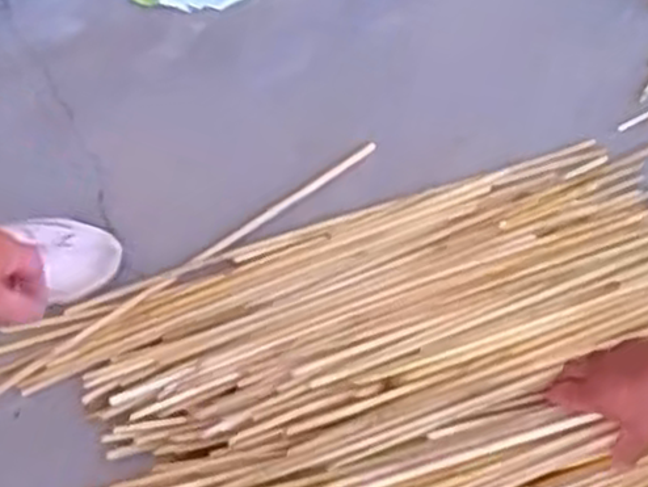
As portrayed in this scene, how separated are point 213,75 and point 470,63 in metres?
0.328

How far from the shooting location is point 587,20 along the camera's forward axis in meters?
1.250

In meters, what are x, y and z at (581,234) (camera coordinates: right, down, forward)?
(0.283, -0.010, 1.078)

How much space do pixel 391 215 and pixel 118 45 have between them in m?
0.449

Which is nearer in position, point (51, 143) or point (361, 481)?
point (361, 481)

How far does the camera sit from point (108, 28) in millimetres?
1314

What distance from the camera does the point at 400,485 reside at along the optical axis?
95.4 cm

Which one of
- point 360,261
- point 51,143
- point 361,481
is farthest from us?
point 51,143

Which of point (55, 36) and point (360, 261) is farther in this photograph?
point (55, 36)

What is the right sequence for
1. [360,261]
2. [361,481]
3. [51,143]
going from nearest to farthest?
1. [361,481]
2. [360,261]
3. [51,143]

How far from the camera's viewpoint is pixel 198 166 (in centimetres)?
130.8

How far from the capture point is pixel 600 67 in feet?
4.012

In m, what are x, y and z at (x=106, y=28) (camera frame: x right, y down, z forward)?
(-0.273, -0.272, 1.315)

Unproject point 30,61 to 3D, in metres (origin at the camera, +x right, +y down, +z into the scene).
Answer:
(-0.368, -0.229, 1.315)

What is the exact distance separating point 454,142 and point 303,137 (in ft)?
0.638

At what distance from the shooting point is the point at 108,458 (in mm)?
1033

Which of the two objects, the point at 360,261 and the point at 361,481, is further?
the point at 360,261

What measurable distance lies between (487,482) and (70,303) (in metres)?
0.490

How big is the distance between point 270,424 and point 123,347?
193mm

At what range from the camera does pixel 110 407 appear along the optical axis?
103.0 cm

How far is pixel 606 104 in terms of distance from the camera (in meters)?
1.192

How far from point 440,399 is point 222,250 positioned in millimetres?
306

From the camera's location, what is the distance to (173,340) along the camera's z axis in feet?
3.513
